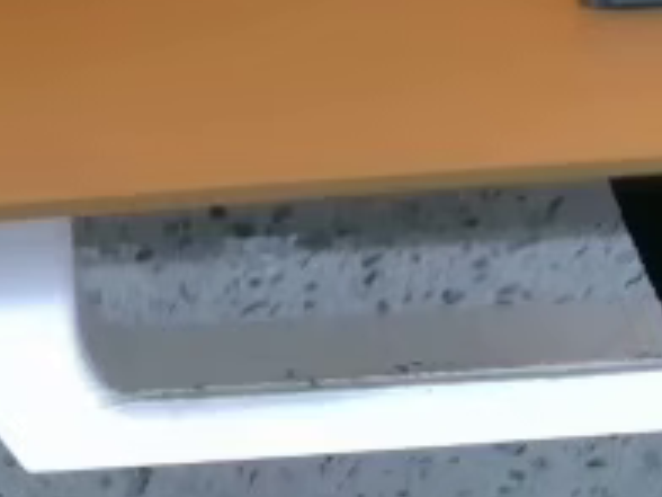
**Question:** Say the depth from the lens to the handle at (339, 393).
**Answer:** 16.8 centimetres

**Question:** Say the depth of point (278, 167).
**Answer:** 8.5 centimetres

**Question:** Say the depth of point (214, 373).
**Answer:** 16.6 centimetres

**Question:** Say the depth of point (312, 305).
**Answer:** 17.9 centimetres

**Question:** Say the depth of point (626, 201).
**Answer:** 12.2 centimetres

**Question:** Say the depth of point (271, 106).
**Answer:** 9.3 centimetres

